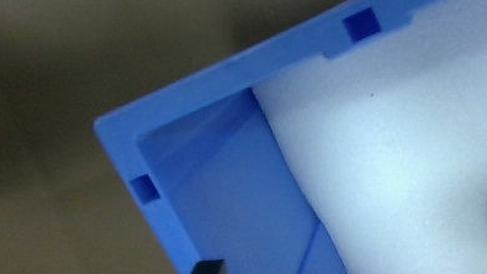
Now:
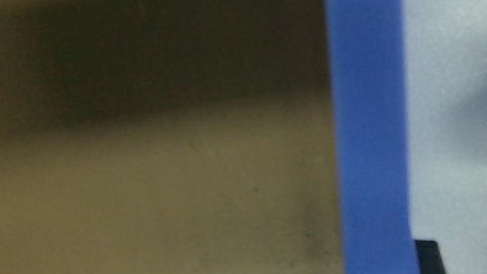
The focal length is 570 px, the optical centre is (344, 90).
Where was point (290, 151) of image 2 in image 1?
out of view
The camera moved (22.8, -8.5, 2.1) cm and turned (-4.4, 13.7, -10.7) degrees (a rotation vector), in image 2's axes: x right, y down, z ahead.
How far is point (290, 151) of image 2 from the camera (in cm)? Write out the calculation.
In image 1: out of view, so can't triangulate
Estimated depth ≈ 25.8 cm
